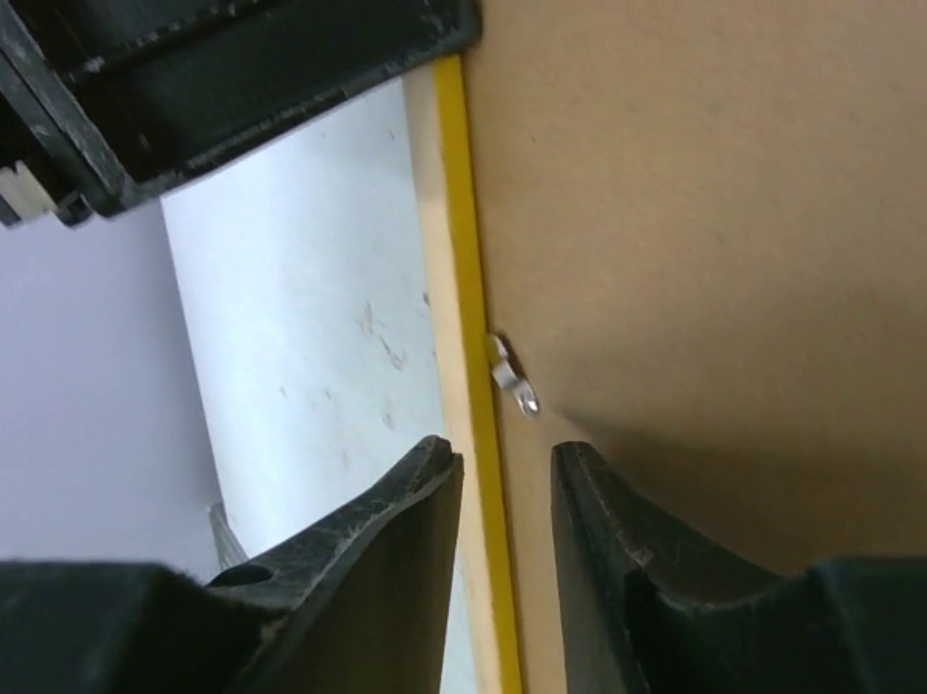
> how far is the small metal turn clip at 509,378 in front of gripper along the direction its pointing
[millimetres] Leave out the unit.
25
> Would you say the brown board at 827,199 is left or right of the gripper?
right
